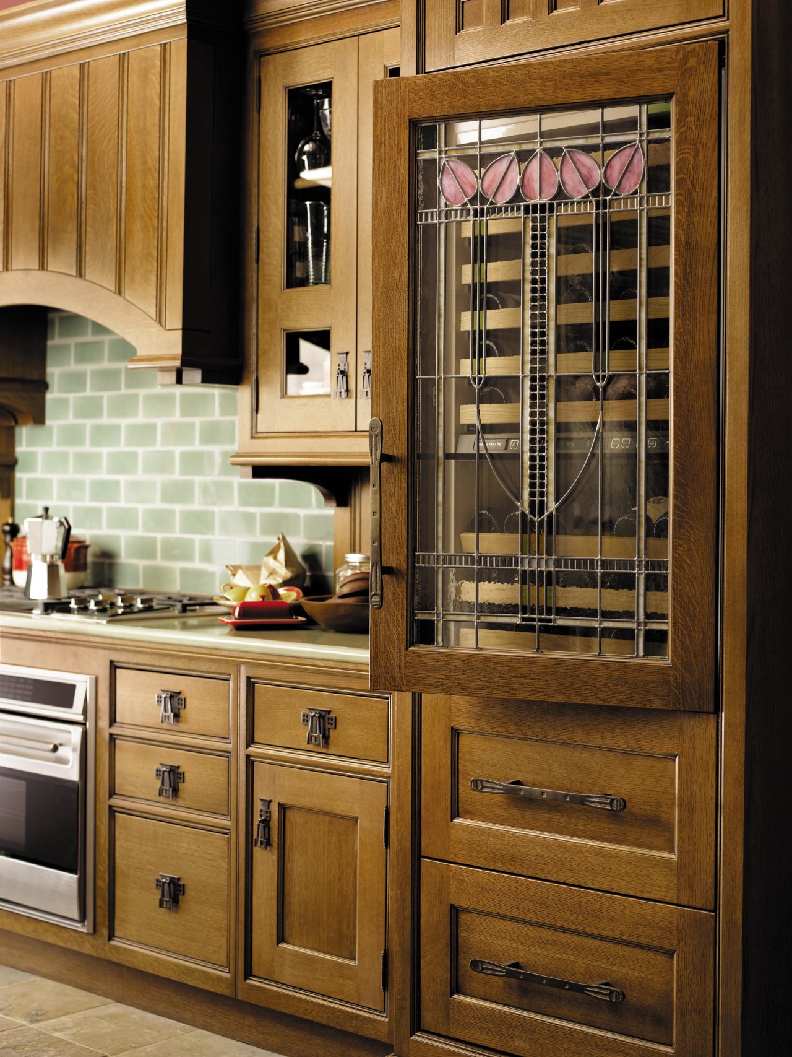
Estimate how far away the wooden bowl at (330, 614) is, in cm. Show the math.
Edge pixels: (300, 604), (369, 606)
True size ≈ 16.9 cm
Size in the image = √((369 - 300)² + (606 - 604)²) = 69 px
Focal length ≈ 1190 px
Distance from the camera = focal length × true size / size in the image = 1190 × 16.9 / 69 = 291.5 cm
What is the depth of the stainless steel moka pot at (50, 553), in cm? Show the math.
Edge pixels: (45, 507), (45, 599)
True size ≈ 27.2 cm
Size in the image = 599 - 507 = 92 px
Distance from the camera = focal length × true size / size in the image = 1190 × 27.2 / 92 = 351.8 cm
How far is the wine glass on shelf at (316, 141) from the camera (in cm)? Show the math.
Edge pixels: (314, 93), (314, 169)
True size ≈ 20.0 cm
Size in the image = 169 - 93 = 76 px
Distance from the camera = focal length × true size / size in the image = 1190 × 20.0 / 76 = 313.2 cm
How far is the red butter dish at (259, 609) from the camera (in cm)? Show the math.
Edge pixels: (232, 611), (291, 609)
True size ≈ 14.9 cm
Size in the image = √((291 - 232)² + (611 - 609)²) = 59 px
Distance from the camera = focal length × true size / size in the image = 1190 × 14.9 / 59 = 300.5 cm
